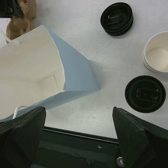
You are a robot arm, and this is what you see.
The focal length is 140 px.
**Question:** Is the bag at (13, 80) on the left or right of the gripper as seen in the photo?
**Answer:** left

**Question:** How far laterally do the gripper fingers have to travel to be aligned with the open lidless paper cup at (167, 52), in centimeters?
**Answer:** right 23.7

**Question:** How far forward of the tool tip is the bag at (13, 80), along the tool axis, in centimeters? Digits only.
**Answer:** 17.8

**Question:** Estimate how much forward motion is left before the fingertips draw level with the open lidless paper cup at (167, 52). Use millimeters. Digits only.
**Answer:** 216

